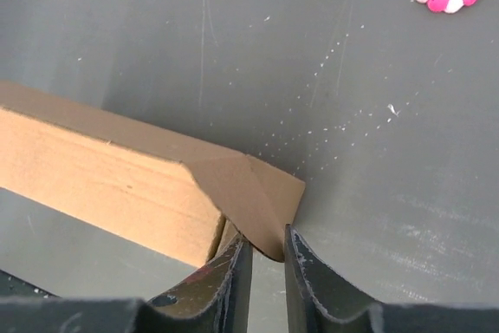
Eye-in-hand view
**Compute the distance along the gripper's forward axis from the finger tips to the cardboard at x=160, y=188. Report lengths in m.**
0.026m

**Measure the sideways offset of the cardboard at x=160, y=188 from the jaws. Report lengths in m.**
0.053m left

